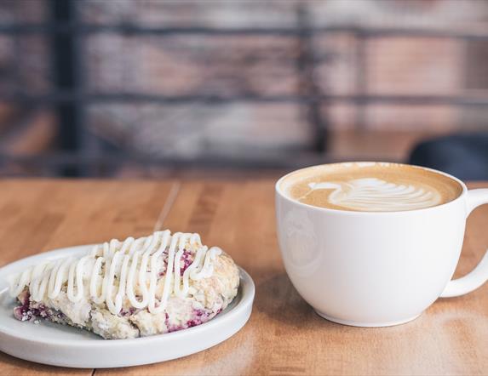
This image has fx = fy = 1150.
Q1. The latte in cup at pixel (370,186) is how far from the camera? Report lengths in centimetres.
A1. The depth is 64.5 centimetres.

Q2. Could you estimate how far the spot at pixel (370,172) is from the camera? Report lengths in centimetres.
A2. The depth is 67.3 centimetres.

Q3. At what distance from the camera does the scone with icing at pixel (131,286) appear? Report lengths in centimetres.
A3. Close to 57.6 centimetres.

